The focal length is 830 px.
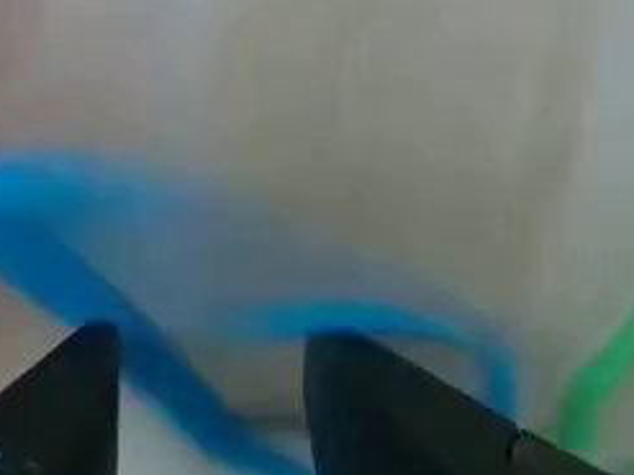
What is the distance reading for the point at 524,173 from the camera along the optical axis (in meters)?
0.12

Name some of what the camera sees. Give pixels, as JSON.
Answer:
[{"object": "blue rubber band", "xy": [198, 304]}]

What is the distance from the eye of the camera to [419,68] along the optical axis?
113mm

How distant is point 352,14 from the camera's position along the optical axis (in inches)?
4.33

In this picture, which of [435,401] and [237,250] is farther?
[237,250]

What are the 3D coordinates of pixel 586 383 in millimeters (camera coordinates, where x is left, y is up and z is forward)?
(-37, -21, 128)

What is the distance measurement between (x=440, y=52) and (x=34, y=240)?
0.06 metres

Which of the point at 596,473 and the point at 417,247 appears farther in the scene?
the point at 417,247

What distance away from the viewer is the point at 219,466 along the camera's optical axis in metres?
0.12

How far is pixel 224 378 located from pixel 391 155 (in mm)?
38

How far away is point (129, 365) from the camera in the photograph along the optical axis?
11.1 centimetres

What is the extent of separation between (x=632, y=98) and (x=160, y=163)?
0.06m

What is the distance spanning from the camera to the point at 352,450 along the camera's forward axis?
0.09 meters

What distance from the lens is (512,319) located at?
0.403 ft

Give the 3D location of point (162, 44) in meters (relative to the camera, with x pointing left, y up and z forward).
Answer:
(0.020, 0.025, 0.105)

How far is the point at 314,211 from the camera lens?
0.372ft
